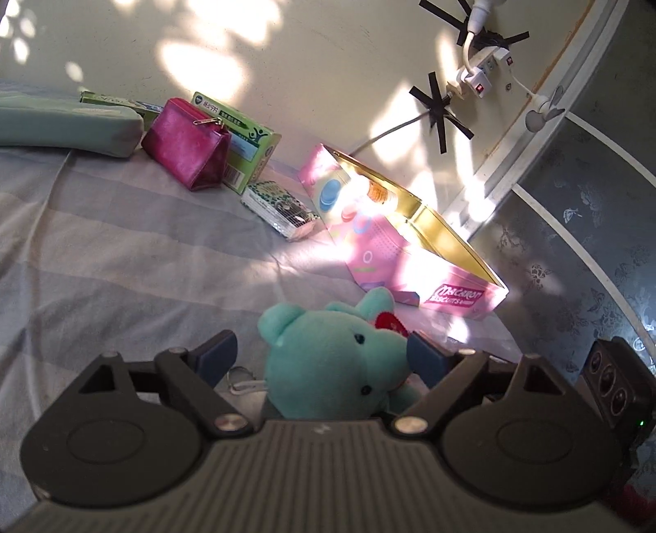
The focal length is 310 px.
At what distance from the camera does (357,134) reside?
1.816ft

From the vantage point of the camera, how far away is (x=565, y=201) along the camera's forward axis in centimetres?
56.7

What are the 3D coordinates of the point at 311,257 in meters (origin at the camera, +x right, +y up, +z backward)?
(-0.009, 0.006, -0.320)

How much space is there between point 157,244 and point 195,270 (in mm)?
36

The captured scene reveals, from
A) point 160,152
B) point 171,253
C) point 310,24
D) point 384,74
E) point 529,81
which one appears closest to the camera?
point 171,253

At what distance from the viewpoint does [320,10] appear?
360 millimetres

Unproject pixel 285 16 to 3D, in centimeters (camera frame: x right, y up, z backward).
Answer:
(-5.4, 38.0, -35.5)

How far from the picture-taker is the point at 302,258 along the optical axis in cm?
31.0

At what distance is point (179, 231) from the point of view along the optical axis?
0.232 m

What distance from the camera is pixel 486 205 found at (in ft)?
2.441

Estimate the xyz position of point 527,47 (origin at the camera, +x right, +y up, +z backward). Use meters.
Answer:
(0.512, 0.536, -0.482)

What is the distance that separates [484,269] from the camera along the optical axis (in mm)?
510

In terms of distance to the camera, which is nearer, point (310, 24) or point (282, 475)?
point (282, 475)

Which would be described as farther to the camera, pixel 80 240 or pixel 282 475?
pixel 80 240

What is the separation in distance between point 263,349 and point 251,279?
0.217ft

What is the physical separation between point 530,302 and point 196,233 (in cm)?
73.0

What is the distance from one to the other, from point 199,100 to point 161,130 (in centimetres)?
6.7

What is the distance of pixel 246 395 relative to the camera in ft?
0.524

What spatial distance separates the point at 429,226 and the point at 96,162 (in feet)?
2.048

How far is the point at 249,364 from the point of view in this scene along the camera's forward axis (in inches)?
7.01

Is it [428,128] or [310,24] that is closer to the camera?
[310,24]

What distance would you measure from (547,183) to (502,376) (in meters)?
0.786

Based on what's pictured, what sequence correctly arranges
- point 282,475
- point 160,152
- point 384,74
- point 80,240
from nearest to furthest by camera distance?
point 282,475, point 80,240, point 160,152, point 384,74
